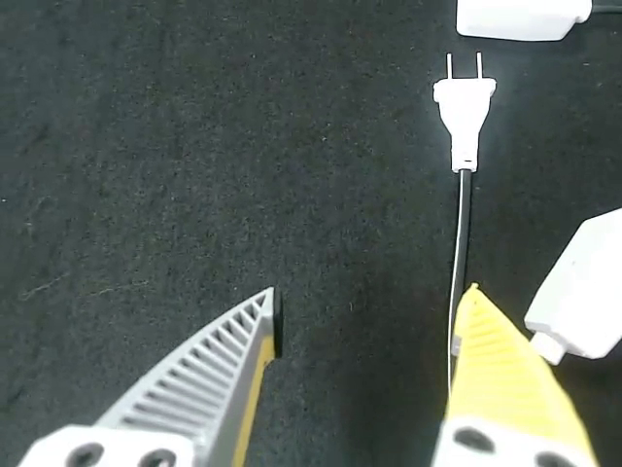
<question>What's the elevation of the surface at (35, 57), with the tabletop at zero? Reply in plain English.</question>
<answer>Relative to the tabletop, the height of the surface at (35, 57) is 0.0 cm.</answer>
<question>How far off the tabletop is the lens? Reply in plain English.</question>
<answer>The lens's height over the tabletop is 17.4 cm.</answer>
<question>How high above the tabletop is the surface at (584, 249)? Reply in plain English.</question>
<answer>Measured up from the tabletop, the surface at (584, 249) is at 2.3 cm.</answer>
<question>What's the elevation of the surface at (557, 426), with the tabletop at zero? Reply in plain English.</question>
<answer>Relative to the tabletop, the height of the surface at (557, 426) is 8.4 cm.</answer>
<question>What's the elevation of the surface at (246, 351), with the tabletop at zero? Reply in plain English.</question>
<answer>Relative to the tabletop, the height of the surface at (246, 351) is 7.2 cm.</answer>
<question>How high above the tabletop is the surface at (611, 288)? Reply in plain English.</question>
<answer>Relative to the tabletop, the height of the surface at (611, 288) is 2.7 cm.</answer>
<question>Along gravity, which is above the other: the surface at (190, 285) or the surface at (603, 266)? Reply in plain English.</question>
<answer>The one that's higher is the surface at (603, 266).</answer>
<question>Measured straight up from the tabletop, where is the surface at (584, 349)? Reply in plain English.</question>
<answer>Measured up from the tabletop, the surface at (584, 349) is at 2.3 cm.</answer>
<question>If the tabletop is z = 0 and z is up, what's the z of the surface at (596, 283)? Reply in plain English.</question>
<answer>Measured up from the tabletop, the surface at (596, 283) is at 2.6 cm.</answer>
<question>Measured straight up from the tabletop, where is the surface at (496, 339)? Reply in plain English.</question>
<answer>The surface at (496, 339) is 5.9 cm above the tabletop.</answer>
